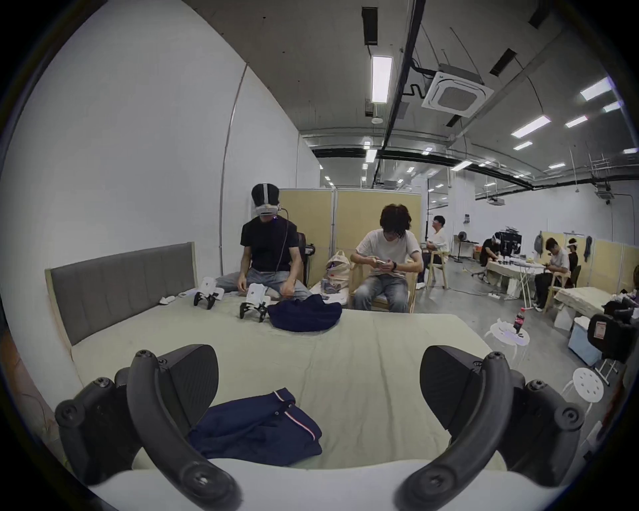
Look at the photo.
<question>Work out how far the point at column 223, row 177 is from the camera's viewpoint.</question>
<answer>1658 millimeters</answer>
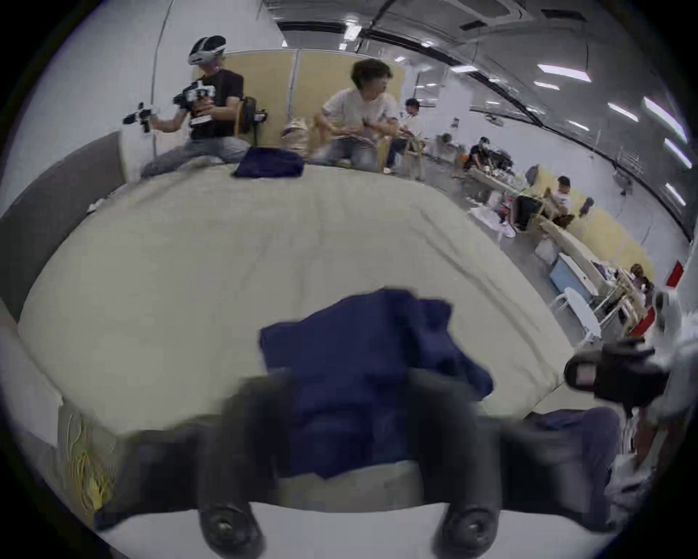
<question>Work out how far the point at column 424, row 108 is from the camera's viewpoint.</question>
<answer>5109 millimeters</answer>
